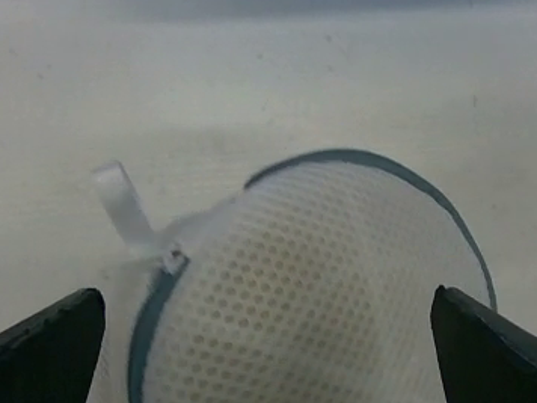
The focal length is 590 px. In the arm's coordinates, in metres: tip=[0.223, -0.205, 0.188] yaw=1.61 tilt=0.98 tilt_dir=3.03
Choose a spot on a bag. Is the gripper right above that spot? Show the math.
Bag: pixel (299, 366)
Where the gripper would land: (254, 295)
Offset right in the image ≈ 0.015 m
Offset up in the image ≈ -0.022 m
Image right, in the arm's axes = (cos(yaw), sin(yaw)) = (cos(1.61), sin(1.61)) = (-0.039, 0.999)
Image up, in the arm's axes = (-sin(yaw), cos(yaw)) = (-0.999, -0.039)
Move = offset right · image right + offset up · image up = 0.015 · (-0.039, 0.999) + (-0.022) · (-0.999, -0.039) = (0.021, 0.016) m
Goal = tip + move = (0.223, -0.205) + (0.021, 0.016) = (0.244, -0.189) m
Length of the move = √(0.021² + 0.016²) = 0.026 m
Lined up (within 0.02 m)? 0.026 ≥ 0.02, so no
